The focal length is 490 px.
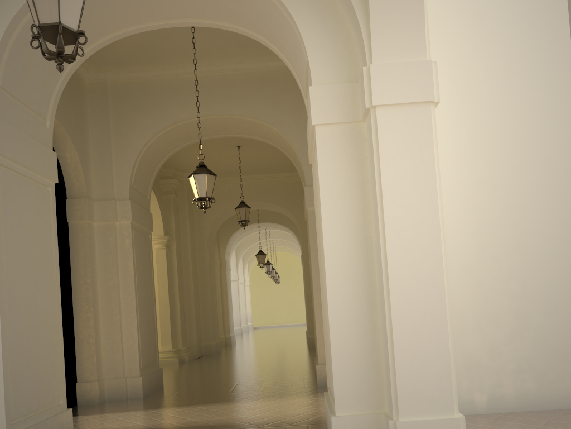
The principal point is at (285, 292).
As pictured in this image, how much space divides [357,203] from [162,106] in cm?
637

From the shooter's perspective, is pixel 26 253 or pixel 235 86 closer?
pixel 26 253

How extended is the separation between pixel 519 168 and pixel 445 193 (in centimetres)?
106

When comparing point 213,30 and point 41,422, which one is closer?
point 41,422

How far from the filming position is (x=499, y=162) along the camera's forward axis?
6668mm

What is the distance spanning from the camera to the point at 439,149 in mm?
6693

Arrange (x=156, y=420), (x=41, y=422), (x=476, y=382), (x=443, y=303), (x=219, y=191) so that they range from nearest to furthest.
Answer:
1. (x=443, y=303)
2. (x=41, y=422)
3. (x=476, y=382)
4. (x=156, y=420)
5. (x=219, y=191)

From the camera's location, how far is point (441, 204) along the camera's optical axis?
4916mm

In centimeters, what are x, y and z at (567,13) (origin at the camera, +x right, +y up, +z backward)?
(386, 382, -670)

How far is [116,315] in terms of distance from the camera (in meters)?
9.78

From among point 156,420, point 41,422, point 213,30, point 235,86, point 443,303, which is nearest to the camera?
point 443,303

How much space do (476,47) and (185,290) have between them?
12772mm

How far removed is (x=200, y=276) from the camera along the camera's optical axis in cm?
1842

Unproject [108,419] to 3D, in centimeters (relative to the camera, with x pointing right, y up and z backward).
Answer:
(-288, -206, -794)

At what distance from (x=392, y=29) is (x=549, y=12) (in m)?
3.33

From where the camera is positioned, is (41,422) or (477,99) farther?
(477,99)

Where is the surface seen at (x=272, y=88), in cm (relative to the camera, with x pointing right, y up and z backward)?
(-25, 414, -992)

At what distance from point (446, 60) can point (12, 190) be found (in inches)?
232

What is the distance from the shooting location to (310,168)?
32.3 ft

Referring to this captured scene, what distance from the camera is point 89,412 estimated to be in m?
8.62

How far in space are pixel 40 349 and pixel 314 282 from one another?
5.24m

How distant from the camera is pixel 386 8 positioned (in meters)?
4.90

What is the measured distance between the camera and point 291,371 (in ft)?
40.3
